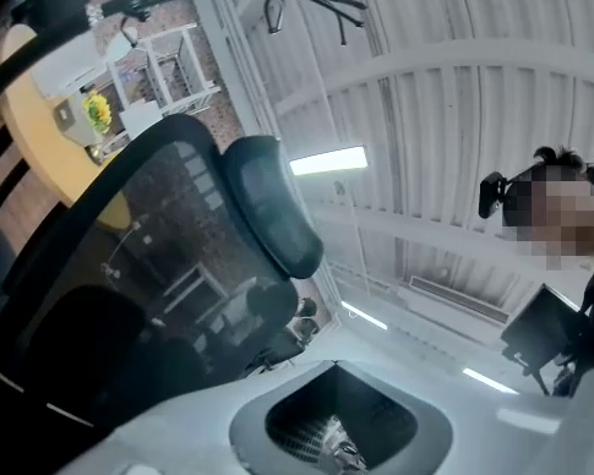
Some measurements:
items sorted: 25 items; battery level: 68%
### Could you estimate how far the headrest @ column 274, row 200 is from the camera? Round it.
0.4 m

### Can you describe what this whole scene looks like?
This is a tilted, wide-angle view of an indoor workspace, with a large black mesh-backed office chair on the left and a white corrugated ceiling with bright lights above. A person with a blurred face appears at the right edge near a dark screen-like object. In the upper left there is a wooden table with yellow flowers, and a dark-rimmed opening sits at the bottom.

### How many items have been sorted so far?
25 items

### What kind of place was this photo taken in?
It was taken indoors, in what looks like an office or workshop space.

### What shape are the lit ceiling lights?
Long rectangles

